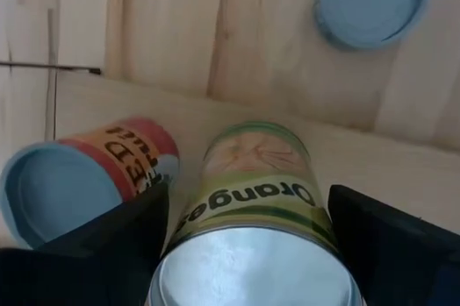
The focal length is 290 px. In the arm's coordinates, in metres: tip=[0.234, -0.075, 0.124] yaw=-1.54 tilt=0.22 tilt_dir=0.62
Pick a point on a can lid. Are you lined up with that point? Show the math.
Can lid: pixel (57, 190)
Where the gripper would land: (255, 200)
Error right in the picture ~ -0.096 m
Error up in the picture ~ -0.005 m, after correcting for the viewing angle (in raw pixels, the point is above the landing spot)
Picture right, in the arm's axes = (cos(yaw), sin(yaw)) = (cos(-1.54), sin(-1.54)) = (0.031, -1.000)
Picture up, in the arm's axes = (-sin(yaw), cos(yaw)) = (1.000, 0.031)
Move = error right * picture right + error up * picture up = -0.096 * (0.031, -1.000) + (-0.005) * (1.000, 0.031) = (-0.008, 0.096) m
New position = tip + move = (0.234, -0.075) + (-0.008, 0.096) = (0.226, 0.021) m
Length of the move = sqrt((-0.008)**2 + 0.096**2) = 0.096 m
Lined up (within 0.02 m)? 0.096 >= 0.02, so no
